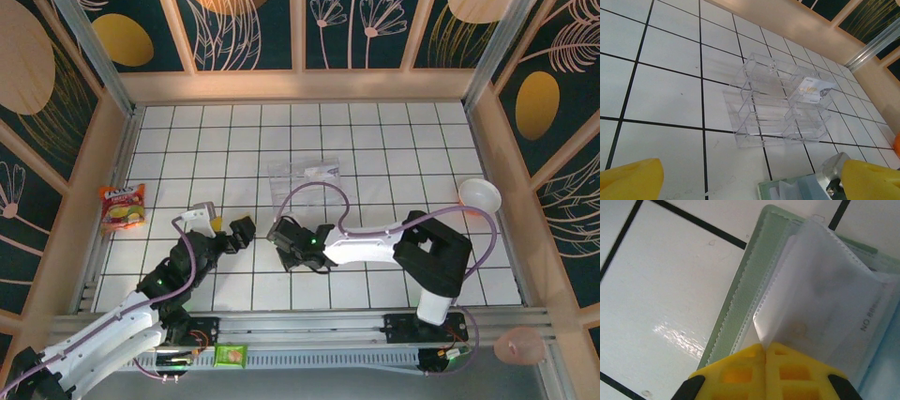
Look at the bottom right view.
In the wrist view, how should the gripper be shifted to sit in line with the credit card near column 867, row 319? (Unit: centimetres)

Right by 5 cm, up by 1 cm.

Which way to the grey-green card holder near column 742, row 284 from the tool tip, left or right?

Left.

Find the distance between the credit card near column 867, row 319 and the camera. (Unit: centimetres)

9 cm.

